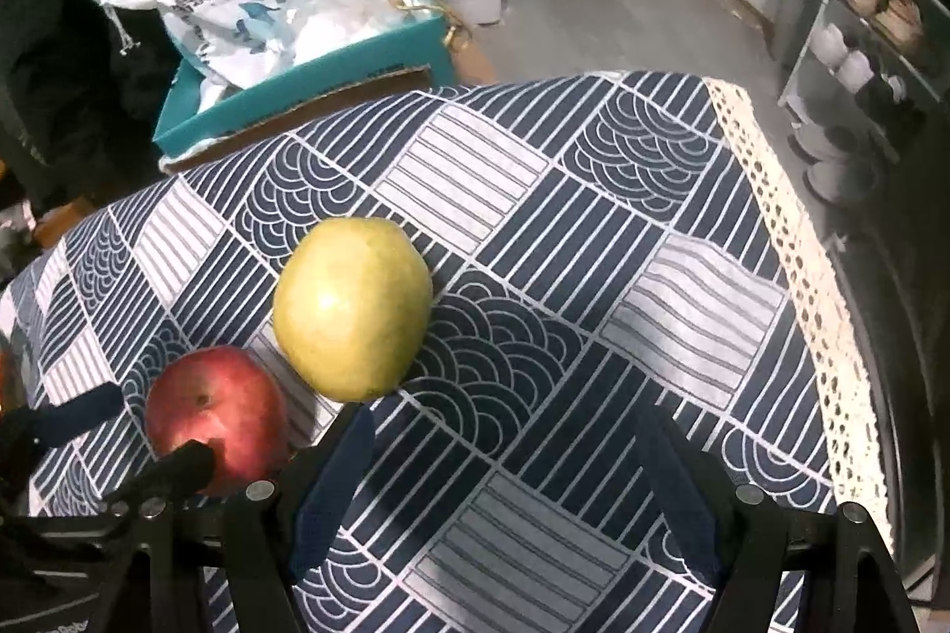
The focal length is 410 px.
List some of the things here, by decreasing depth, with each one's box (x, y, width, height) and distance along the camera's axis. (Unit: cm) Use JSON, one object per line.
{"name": "gray slipper", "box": [794, 123, 69, 38], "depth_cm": 64.1}
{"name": "yellow pomelo", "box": [273, 217, 159, 185], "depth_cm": 14.1}

